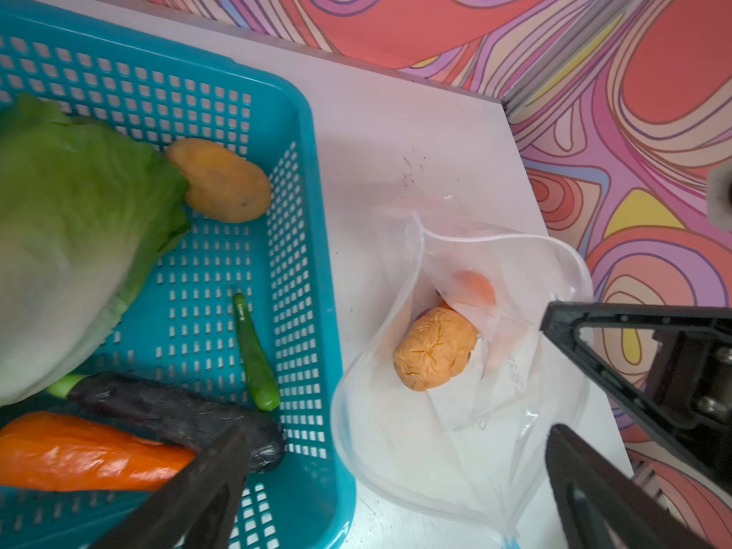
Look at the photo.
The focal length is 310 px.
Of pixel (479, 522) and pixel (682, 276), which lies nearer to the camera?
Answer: Of pixel (479, 522) and pixel (682, 276), the one in front from the camera's view is pixel (479, 522).
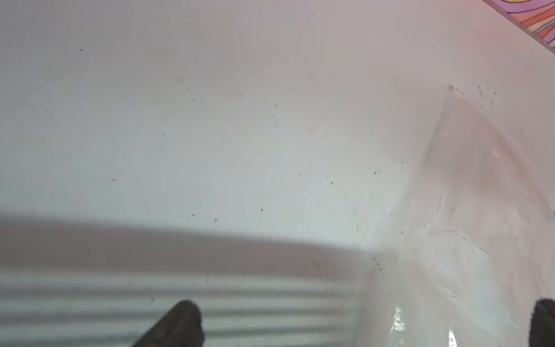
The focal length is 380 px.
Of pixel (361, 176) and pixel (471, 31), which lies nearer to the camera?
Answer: Of pixel (361, 176) and pixel (471, 31), the one in front from the camera's view is pixel (361, 176).
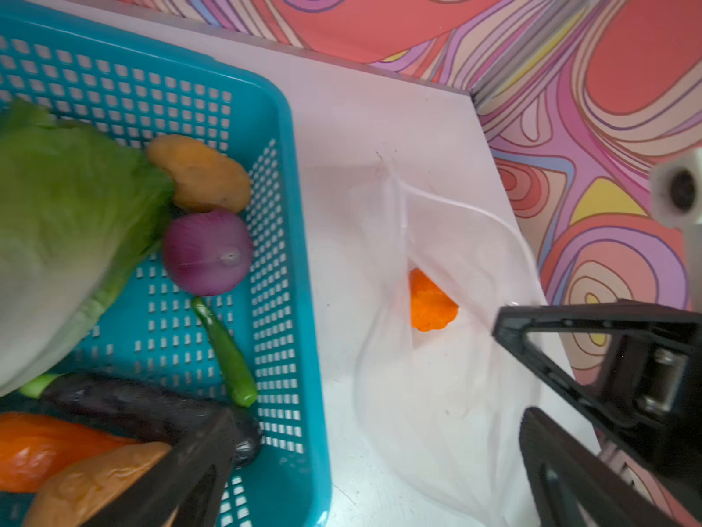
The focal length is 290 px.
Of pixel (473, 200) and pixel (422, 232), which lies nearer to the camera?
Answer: Of pixel (473, 200) and pixel (422, 232), the one in front from the camera's view is pixel (422, 232).
